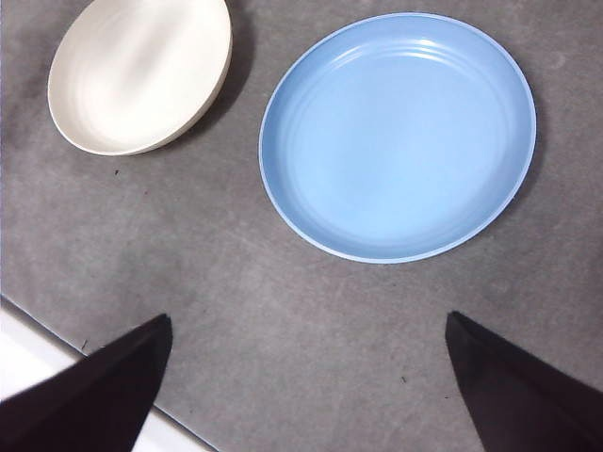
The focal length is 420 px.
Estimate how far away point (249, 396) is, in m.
0.315
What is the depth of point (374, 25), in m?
0.348
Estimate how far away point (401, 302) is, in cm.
30.4
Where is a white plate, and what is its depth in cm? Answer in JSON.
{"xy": [138, 70], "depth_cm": 41.8}
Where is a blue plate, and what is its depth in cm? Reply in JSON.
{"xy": [399, 132], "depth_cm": 33.6}
